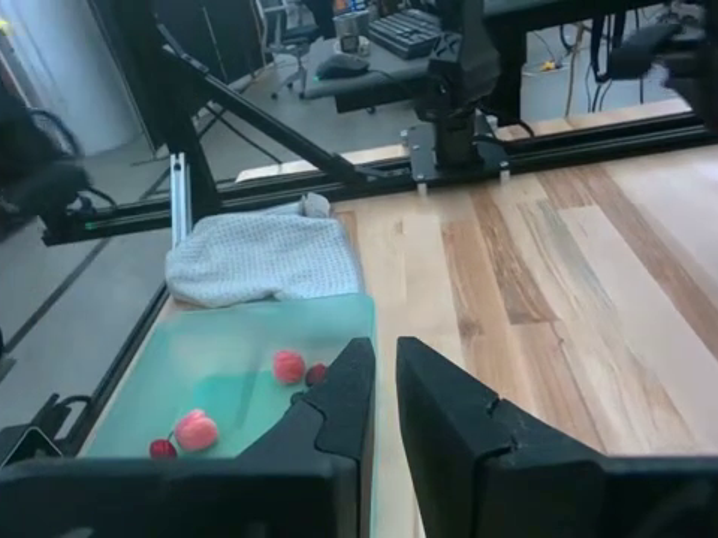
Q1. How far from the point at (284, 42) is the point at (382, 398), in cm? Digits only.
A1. 518.6

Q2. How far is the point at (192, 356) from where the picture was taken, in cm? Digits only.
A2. 42.6

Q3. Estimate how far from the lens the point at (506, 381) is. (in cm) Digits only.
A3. 37.7

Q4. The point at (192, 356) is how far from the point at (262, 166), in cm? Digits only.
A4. 47.7

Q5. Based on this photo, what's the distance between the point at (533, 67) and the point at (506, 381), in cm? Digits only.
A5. 383.8

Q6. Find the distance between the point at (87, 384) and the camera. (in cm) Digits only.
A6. 43.7

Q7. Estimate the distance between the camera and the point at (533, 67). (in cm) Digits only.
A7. 366.5

